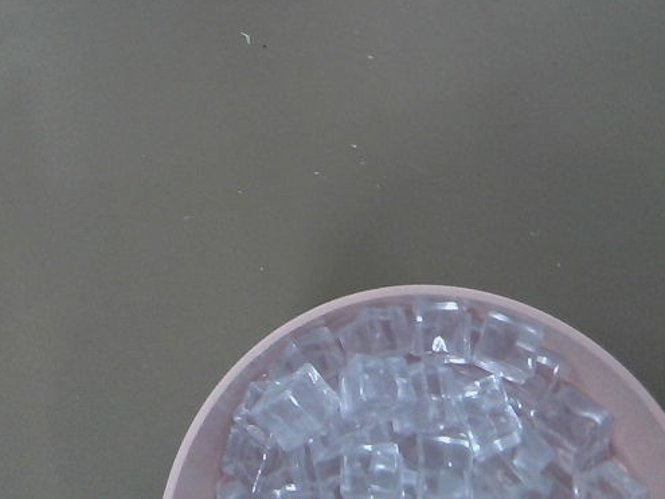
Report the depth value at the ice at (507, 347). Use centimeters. 24.3 cm
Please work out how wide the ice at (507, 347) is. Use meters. 0.022 m
